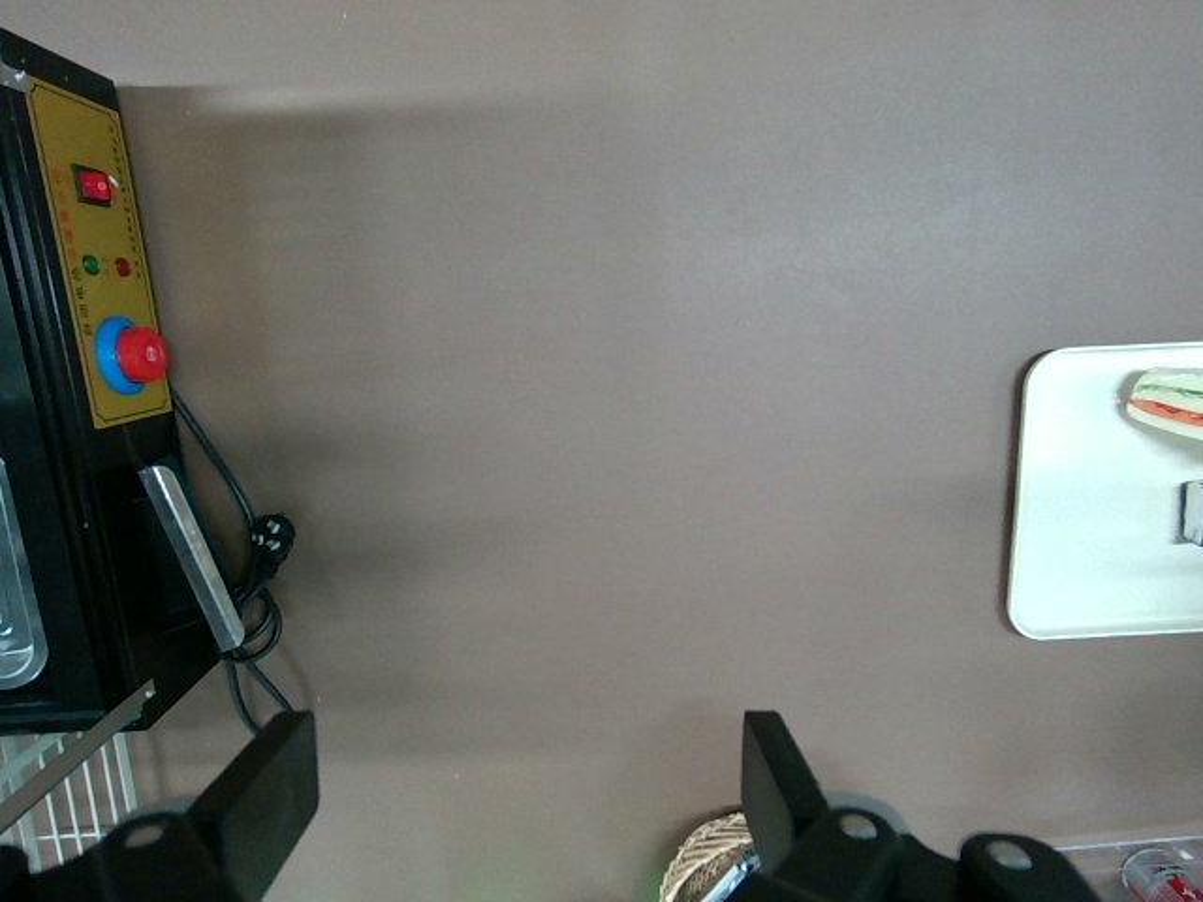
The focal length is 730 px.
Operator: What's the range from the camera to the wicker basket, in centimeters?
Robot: The wicker basket sits about 64.5cm away.
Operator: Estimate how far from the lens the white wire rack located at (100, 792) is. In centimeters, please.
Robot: Depth: 64.1cm.
